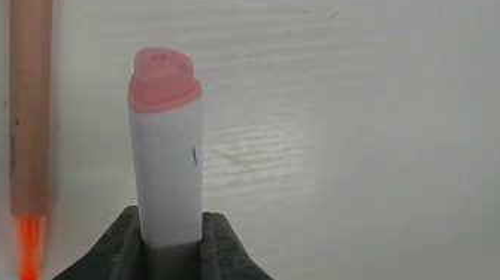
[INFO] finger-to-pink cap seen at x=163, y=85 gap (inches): 2.0
